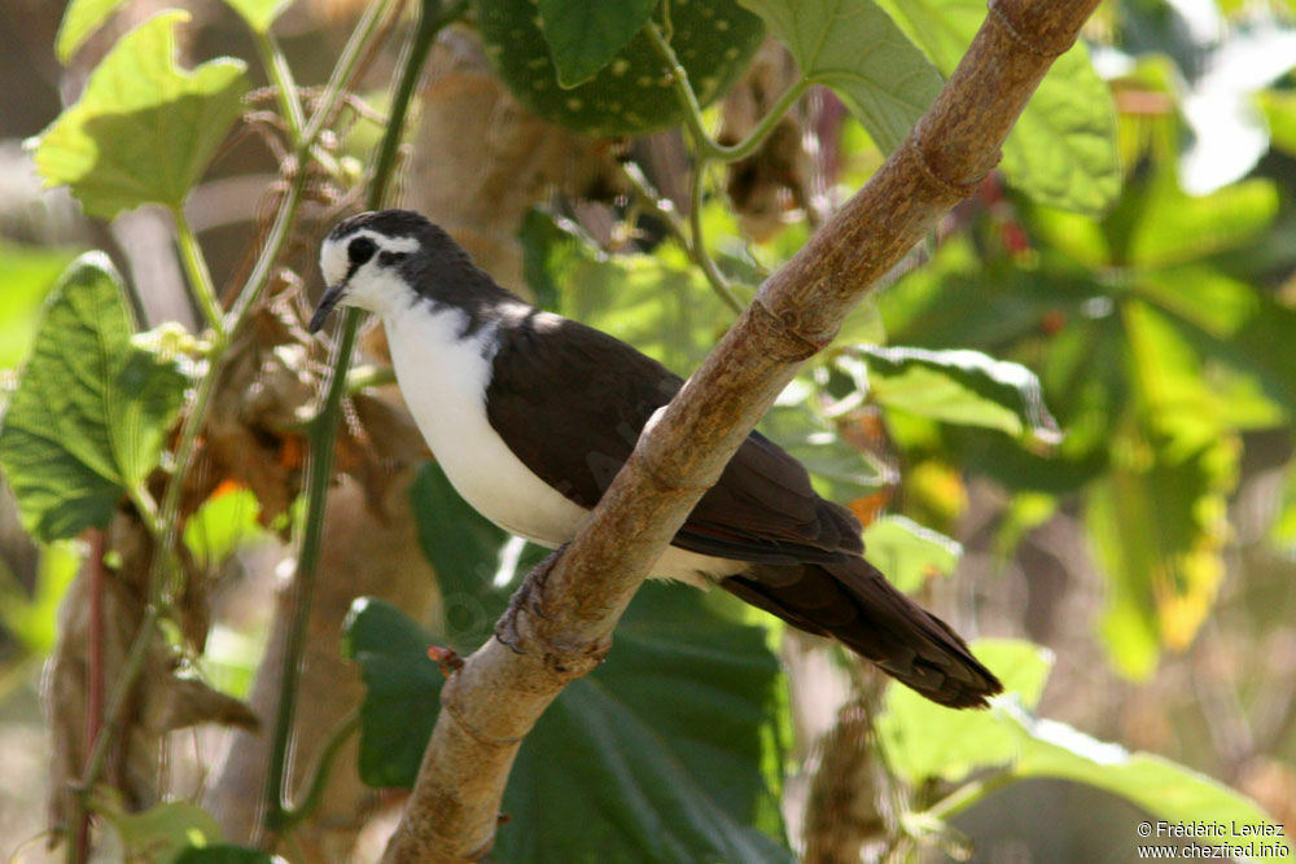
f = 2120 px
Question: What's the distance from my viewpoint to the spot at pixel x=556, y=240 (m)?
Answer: 0.78 metres

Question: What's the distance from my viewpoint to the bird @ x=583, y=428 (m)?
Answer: 0.67 metres

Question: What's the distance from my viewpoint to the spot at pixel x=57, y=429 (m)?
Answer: 0.75 metres

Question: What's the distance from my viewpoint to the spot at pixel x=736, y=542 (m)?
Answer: 0.66 metres

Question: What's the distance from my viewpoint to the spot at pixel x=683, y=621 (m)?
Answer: 0.77 metres

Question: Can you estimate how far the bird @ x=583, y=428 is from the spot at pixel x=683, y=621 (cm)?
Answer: 13 centimetres

